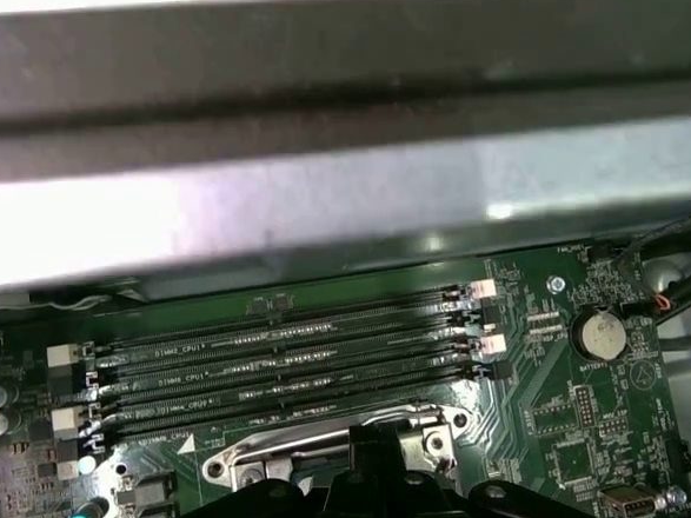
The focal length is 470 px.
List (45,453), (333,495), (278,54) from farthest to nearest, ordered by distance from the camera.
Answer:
(45,453), (333,495), (278,54)

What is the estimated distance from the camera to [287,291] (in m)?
0.179

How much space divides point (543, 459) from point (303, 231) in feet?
0.631

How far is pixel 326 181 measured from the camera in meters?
0.034

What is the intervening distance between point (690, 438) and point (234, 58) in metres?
0.262

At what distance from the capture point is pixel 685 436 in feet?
0.691

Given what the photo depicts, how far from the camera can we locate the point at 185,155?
0.033 meters

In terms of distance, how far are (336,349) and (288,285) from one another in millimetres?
30

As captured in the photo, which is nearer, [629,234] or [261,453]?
[261,453]

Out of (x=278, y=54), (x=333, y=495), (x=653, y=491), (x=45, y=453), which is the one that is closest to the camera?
(x=278, y=54)

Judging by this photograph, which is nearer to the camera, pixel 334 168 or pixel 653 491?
pixel 334 168

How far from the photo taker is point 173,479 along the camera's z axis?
6.52 inches

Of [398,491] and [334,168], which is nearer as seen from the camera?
[334,168]

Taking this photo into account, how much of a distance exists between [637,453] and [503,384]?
66 mm

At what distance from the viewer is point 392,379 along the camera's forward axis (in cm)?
18.0

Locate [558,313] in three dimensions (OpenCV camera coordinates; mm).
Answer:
(89, 23, 195)

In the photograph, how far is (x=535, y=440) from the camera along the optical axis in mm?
186

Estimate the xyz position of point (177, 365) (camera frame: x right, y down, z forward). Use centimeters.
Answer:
(-6.1, 3.9, 16.9)

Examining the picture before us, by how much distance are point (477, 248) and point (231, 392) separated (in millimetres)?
108

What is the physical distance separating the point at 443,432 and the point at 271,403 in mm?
66

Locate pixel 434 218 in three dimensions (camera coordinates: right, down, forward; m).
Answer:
(0.007, -0.003, 0.035)

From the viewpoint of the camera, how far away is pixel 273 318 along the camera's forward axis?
0.177m

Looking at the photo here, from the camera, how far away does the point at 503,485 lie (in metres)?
0.108
